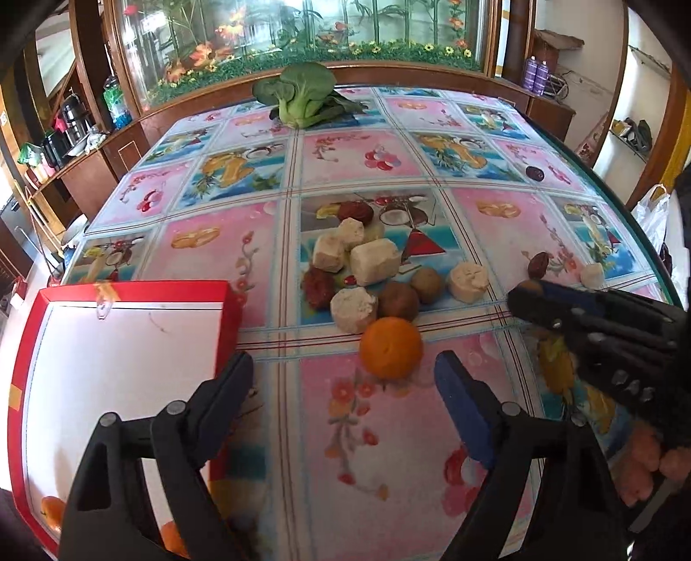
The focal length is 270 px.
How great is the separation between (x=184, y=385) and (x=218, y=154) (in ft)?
0.986

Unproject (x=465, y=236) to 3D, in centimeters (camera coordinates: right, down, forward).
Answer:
(9.7, -3.8, 19.2)

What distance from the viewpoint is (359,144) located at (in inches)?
11.17

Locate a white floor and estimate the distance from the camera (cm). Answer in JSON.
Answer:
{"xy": [130, 345], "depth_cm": 14.0}

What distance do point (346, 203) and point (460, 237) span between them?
92 millimetres

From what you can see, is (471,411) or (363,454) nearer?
(471,411)

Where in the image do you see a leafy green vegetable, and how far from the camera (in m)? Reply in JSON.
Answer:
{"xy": [302, 99], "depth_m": 0.289}

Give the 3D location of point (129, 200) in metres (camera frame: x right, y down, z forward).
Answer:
(-0.281, -0.111, 0.254)

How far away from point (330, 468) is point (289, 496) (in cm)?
2.7

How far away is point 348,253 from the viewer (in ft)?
0.587

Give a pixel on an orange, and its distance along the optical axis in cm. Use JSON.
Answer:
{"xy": [391, 348], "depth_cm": 12.1}

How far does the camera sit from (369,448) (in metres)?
0.113

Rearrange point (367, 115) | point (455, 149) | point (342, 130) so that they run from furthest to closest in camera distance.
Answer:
point (367, 115)
point (342, 130)
point (455, 149)

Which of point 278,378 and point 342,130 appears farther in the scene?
point 342,130

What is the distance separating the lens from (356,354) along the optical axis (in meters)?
0.144

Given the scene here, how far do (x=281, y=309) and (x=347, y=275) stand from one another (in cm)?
4.8

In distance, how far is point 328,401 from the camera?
129 millimetres

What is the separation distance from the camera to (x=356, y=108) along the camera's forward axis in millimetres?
314

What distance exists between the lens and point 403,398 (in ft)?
0.418

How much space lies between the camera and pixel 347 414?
0.124 metres
